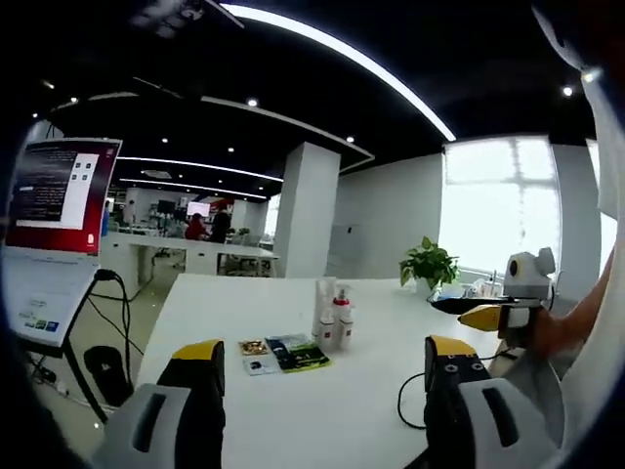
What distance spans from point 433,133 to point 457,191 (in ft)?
3.14

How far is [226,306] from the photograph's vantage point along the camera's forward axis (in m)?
0.64

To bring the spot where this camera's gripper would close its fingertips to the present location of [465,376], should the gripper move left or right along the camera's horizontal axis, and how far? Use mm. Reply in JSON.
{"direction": "right", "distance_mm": 62}

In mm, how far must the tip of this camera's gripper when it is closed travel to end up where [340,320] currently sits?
379

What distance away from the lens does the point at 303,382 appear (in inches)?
12.88

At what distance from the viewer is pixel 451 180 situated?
2303mm

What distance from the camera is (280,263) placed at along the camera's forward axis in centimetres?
306.1

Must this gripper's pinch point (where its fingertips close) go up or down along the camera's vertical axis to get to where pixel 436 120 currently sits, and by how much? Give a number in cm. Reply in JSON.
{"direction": "up", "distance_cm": 146.5}

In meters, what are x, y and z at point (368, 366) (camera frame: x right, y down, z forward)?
(0.105, 0.270, 0.402)

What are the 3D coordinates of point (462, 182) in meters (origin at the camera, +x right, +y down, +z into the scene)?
(1.860, -0.859, 2.174)

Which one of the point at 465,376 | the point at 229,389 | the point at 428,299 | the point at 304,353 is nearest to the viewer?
the point at 465,376

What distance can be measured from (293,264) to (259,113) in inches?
93.26

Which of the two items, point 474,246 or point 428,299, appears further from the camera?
point 474,246

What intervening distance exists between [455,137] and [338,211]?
8.561 ft

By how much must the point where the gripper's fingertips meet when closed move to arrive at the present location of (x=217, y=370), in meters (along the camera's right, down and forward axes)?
(-0.047, 0.008, -0.049)

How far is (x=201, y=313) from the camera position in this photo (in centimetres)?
53.0

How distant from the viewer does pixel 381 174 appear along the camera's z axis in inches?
129.46

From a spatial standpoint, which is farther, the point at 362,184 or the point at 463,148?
the point at 362,184

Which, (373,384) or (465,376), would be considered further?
(373,384)

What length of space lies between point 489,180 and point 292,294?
2.63m

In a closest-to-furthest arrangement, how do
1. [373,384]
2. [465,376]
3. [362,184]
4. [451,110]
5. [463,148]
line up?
[465,376], [373,384], [451,110], [463,148], [362,184]

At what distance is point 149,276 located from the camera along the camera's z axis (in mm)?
2383

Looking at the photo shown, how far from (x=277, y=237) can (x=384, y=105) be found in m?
2.52

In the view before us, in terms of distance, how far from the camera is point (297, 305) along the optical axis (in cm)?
78.6

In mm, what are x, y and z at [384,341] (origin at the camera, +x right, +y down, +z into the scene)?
(182, 276, 540)

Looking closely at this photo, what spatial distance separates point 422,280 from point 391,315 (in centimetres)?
49.3

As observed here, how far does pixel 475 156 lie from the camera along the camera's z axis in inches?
78.20
